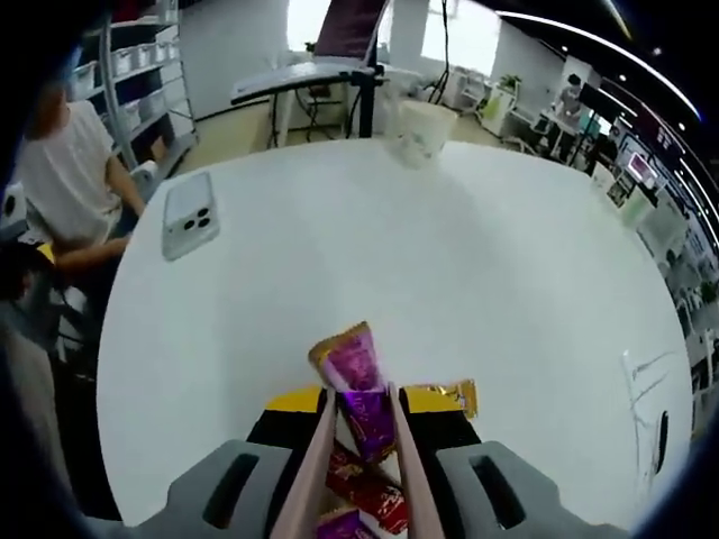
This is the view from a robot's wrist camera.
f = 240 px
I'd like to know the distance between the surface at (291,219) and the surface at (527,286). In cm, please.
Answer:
~24.1 centimeters.
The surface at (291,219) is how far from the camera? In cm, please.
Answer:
~22.1 centimeters.
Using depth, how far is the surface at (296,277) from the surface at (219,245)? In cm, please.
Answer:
~9.3 centimeters.
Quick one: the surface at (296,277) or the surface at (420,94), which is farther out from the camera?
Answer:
The surface at (420,94).
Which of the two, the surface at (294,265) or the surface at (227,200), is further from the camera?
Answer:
The surface at (227,200).
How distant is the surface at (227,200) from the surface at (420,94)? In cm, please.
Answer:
~441.5 centimeters.
